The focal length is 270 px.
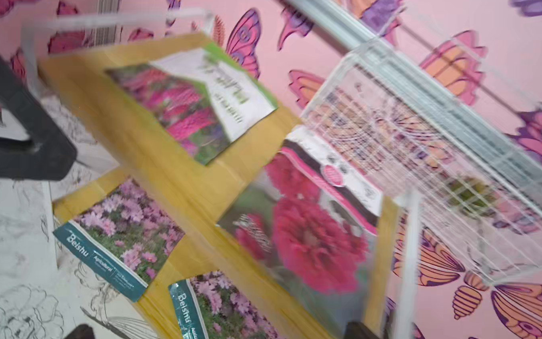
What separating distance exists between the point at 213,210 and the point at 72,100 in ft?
0.39

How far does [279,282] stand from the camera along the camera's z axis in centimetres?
17.2

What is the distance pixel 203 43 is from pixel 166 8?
13.90 inches

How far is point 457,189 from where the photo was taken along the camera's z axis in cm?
48.9

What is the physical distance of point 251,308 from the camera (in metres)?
0.32

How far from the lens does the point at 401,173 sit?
0.52m

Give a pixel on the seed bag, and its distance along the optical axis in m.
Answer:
(230,307), 0.308 m

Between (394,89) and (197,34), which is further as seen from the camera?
(394,89)

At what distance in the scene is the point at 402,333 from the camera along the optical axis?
0.17 m

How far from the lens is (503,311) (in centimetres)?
53.9

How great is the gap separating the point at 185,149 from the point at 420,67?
392 millimetres

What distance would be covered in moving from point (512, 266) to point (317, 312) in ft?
1.59

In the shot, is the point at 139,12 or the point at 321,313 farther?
the point at 139,12

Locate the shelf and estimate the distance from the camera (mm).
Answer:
[172,171], 176 mm

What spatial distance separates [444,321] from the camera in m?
0.59

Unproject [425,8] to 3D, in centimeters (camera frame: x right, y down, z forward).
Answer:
(19.9, -19.9, 42.1)

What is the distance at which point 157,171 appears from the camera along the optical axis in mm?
169

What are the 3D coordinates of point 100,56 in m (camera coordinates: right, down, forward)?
(-0.136, -0.085, 0.199)

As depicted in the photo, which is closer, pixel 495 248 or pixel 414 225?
pixel 414 225
